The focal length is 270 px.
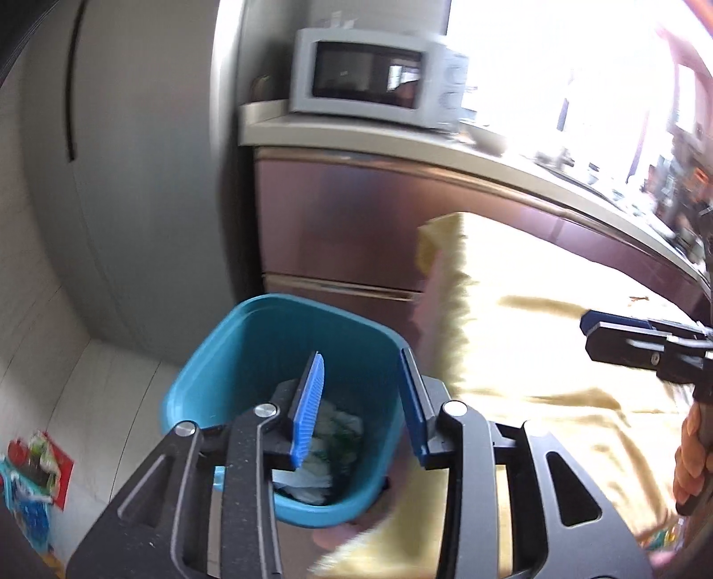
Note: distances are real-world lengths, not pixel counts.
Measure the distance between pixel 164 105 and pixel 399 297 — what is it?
0.692 metres

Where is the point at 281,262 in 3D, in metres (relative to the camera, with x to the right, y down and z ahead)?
(-0.189, -0.064, 0.654)

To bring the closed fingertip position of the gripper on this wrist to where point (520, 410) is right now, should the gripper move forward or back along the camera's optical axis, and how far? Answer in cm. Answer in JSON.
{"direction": "forward", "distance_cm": 2.3}

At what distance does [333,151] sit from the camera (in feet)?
1.575

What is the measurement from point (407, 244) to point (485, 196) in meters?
0.206

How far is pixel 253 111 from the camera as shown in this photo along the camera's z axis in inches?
17.24

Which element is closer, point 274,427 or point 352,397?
point 274,427

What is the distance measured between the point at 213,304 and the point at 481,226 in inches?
24.35

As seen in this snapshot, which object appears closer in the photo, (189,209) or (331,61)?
(189,209)

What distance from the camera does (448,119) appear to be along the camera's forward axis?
0.594 meters

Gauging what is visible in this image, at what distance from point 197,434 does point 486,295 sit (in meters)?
0.252

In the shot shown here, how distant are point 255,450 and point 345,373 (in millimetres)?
262

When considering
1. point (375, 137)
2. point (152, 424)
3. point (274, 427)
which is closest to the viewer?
point (274, 427)

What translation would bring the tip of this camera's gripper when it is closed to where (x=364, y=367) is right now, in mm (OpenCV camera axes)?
(6, 53, 164)

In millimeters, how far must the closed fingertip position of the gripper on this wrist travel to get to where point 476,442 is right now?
78

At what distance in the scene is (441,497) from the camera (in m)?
0.113

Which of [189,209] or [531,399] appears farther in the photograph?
[189,209]

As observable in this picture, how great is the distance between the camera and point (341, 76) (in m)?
0.534

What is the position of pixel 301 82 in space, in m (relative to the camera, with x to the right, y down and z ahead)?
(-0.146, -0.522, 0.539)

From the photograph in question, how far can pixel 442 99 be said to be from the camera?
0.555 metres

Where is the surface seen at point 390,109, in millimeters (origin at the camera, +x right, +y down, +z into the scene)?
(78, -445, 577)

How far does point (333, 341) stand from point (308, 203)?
0.361m

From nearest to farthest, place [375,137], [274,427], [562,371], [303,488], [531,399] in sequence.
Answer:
[274,427]
[531,399]
[562,371]
[303,488]
[375,137]

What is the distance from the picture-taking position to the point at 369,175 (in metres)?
0.508

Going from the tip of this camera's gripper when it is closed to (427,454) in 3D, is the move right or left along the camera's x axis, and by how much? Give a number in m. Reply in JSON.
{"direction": "right", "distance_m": 0.019}

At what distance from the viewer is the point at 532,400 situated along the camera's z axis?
16.0 cm

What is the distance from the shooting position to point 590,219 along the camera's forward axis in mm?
515
